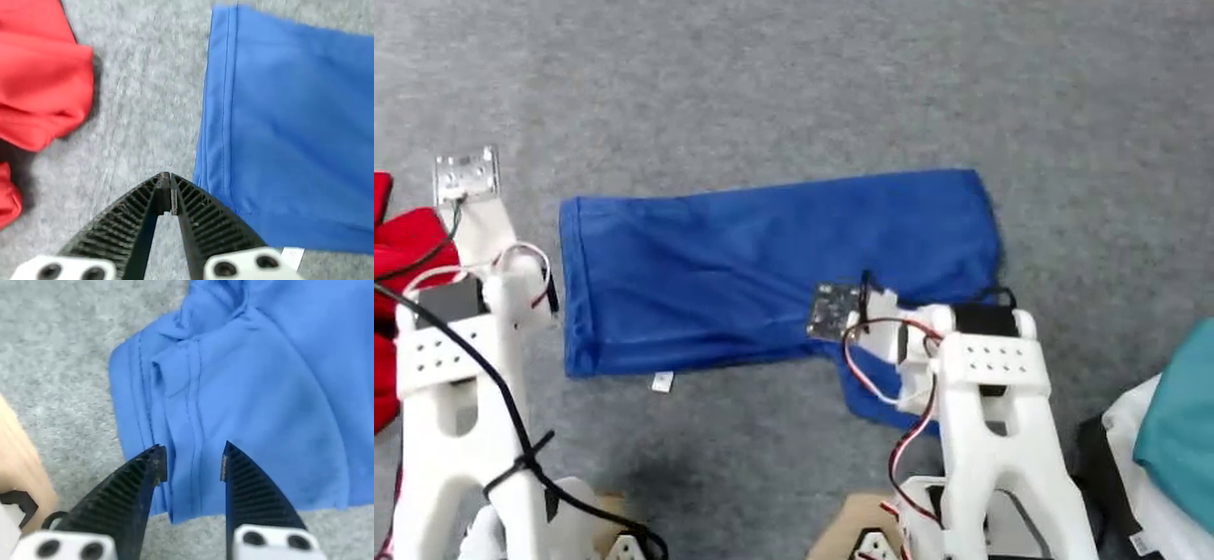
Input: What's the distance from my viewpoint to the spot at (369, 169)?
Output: 18.5cm
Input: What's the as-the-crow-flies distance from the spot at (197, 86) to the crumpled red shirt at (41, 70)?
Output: 10.3cm
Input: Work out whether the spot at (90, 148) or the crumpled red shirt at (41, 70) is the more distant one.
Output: the spot at (90, 148)
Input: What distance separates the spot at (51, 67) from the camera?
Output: 16.7cm
